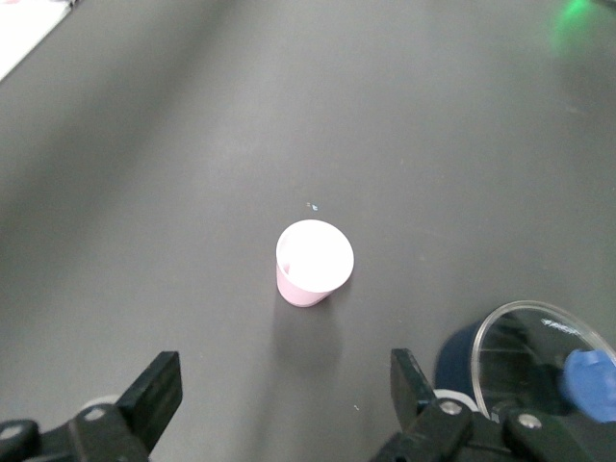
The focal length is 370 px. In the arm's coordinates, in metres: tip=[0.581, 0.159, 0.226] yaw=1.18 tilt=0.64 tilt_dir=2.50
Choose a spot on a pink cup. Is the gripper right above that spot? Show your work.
Pink cup: at (315, 259)
Spot straight below the gripper: (261, 417)
Offset right in the picture ≈ 0.047 m
Offset up in the picture ≈ 0.149 m
Picture right, in the arm's axes = (cos(yaw), sin(yaw)) = (cos(1.18), sin(1.18)) = (0.381, 0.925)
Picture up, in the arm's axes = (-sin(yaw), cos(yaw)) = (-0.925, 0.381)
Move = offset right × picture right + offset up × picture up = 0.047 × (0.381, 0.925) + 0.149 × (-0.925, 0.381) = (-0.120, 0.100) m
Goal = tip + move = (0.581, 0.159) + (-0.120, 0.100) = (0.461, 0.259) m
Distance to move = √((-0.120)² + 0.100²) = 0.156 m
Lined up (within 0.02 m)? 0.156 ≥ 0.02, so no
